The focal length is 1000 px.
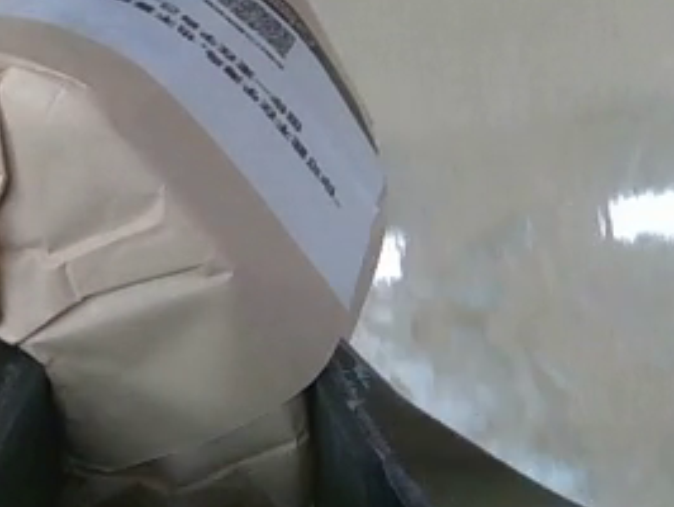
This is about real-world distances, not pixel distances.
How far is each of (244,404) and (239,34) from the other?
5.3 cm

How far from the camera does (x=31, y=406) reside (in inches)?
4.22

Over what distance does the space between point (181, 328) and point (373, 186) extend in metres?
0.047

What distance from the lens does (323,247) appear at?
0.435 ft

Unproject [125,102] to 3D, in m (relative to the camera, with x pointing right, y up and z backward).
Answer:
(-0.024, 0.017, -0.112)

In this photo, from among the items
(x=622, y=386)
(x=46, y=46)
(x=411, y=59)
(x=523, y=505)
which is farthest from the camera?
(x=411, y=59)

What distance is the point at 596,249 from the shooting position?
374 mm

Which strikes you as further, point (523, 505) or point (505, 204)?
point (505, 204)

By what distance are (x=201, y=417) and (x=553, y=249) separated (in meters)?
0.275

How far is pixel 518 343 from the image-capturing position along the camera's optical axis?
15.00 inches

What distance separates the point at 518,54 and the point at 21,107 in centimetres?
30.4

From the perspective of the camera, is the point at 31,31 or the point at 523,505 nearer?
the point at 523,505

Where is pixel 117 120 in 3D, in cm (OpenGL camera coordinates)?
(-2.5, 1.5, -10.9)

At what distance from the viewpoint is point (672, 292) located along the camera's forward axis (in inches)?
14.37

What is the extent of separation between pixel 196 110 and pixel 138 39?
1.2cm

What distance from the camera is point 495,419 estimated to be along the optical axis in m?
0.382

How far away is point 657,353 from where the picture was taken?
36.6 cm

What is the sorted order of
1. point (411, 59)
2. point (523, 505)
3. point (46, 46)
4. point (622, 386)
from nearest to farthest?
point (523, 505)
point (46, 46)
point (622, 386)
point (411, 59)

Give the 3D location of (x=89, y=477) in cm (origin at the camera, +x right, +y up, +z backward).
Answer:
(-3.2, -2.9, -12.6)

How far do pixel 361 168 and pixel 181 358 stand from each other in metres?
0.047

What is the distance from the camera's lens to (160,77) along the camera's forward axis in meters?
0.120

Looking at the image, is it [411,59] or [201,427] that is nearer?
[201,427]

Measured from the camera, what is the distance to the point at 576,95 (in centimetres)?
37.9
